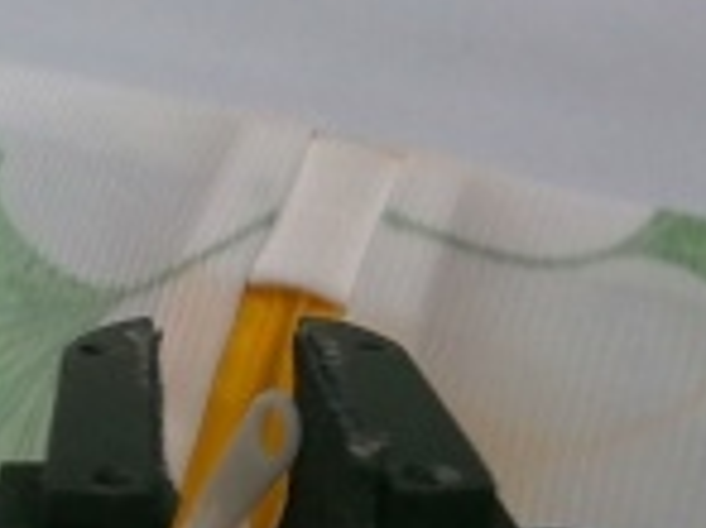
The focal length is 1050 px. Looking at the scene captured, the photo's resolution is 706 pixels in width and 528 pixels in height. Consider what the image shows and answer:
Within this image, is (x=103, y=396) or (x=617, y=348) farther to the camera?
(x=617, y=348)

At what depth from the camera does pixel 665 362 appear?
0.420 feet

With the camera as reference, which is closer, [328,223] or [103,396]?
[103,396]

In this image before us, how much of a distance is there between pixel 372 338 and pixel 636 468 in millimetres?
43

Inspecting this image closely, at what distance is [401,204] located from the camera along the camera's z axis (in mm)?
141

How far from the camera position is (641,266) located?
0.443 ft

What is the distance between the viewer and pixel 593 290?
0.13 meters

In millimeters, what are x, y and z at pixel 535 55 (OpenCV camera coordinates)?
(24, -28, 154)

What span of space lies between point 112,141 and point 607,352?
7.1 cm

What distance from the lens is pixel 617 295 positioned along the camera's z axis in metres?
0.13

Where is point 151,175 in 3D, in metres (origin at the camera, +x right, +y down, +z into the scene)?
(-0.028, -0.012, 0.144)

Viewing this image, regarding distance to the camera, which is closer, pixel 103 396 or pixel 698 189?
pixel 103 396

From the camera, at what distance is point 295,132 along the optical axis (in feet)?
0.48

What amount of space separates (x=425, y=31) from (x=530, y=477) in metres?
0.07

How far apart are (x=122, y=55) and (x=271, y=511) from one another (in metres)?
0.09

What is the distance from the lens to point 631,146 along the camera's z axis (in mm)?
145

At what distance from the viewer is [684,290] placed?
5.24 inches

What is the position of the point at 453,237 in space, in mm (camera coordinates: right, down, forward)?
(12, -3, 138)

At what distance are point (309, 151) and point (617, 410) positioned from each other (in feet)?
0.17

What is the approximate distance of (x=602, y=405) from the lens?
0.13m
